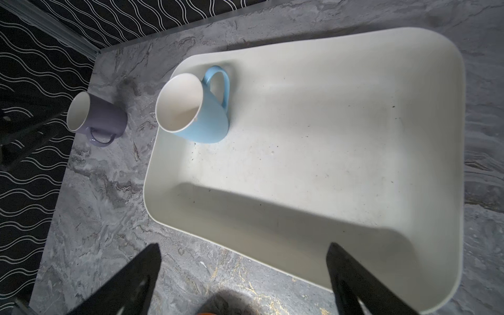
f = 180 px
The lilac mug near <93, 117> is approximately 8.6 cm in width.
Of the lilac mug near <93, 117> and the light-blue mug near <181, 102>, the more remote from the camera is the lilac mug.
